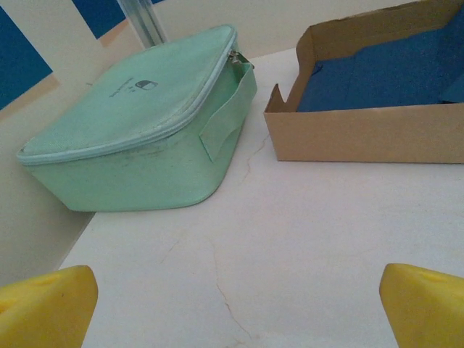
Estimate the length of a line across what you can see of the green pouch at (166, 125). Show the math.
Actual span ≈ 27.2 cm
Endpoints: (73, 209), (243, 57)
Apparent span = √((243 - 73)² + (209 - 57)²) = 228 px
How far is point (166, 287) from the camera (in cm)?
22.8
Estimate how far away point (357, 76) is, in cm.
34.0
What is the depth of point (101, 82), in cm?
40.0
